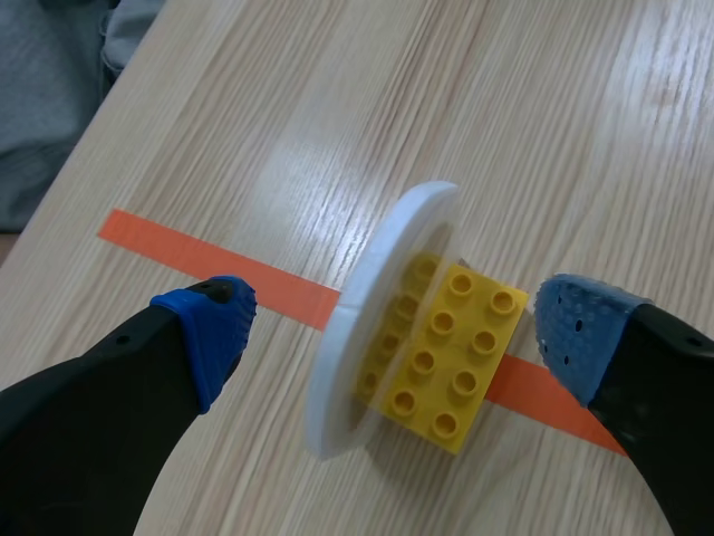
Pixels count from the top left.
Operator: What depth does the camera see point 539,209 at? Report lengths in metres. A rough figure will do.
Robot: 0.19
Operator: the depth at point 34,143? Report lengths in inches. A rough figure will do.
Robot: 14
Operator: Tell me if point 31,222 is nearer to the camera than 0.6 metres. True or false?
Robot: True
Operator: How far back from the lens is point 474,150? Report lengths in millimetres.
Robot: 208
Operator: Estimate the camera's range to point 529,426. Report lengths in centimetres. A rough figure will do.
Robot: 16
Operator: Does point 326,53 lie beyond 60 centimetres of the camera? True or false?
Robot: False
